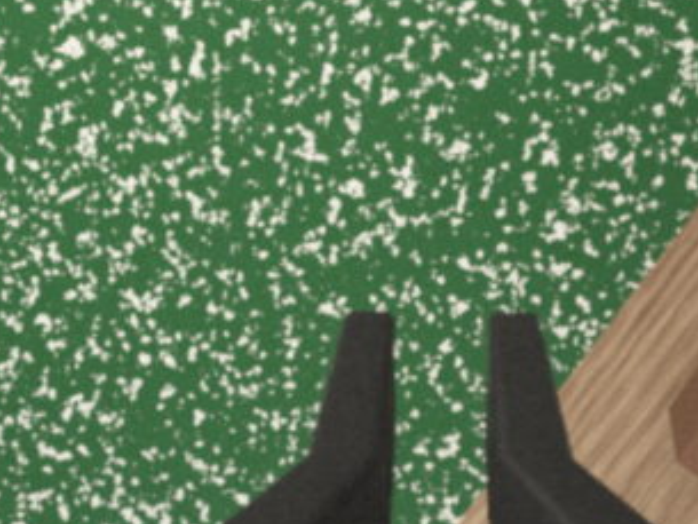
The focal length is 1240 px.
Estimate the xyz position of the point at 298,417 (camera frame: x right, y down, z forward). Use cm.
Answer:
(-1.7, 5.4, 42.9)

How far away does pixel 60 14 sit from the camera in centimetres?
41.6

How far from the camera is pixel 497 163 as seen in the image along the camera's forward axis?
397mm

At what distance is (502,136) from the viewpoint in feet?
1.30

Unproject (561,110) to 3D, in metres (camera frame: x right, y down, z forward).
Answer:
(0.067, -0.048, 0.390)

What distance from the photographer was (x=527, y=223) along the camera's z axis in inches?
15.71

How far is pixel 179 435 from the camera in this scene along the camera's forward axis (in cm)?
43.9

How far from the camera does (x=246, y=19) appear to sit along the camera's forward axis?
0.40 metres

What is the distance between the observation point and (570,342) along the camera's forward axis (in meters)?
0.40

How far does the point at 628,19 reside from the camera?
380 mm

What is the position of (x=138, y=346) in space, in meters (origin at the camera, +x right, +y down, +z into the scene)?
(-0.073, 0.029, 0.435)

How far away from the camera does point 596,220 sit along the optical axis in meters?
0.39
